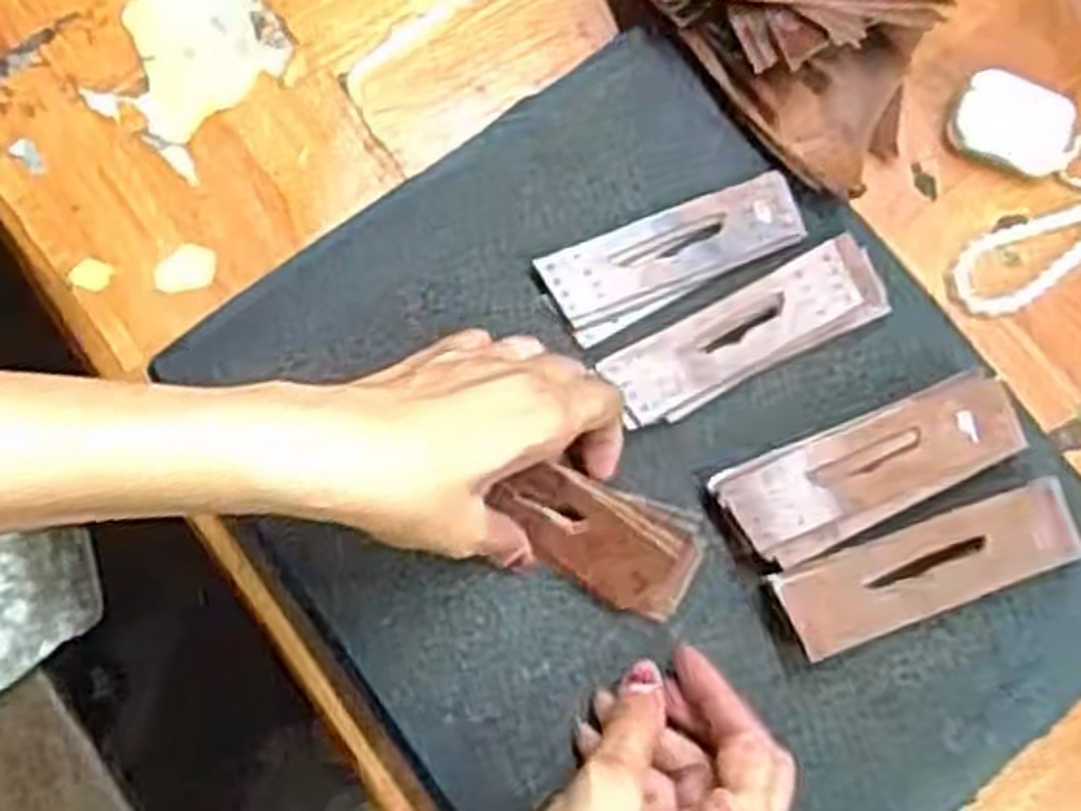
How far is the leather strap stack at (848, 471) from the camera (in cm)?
50.7
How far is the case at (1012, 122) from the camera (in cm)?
57.9
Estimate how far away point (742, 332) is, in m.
0.52
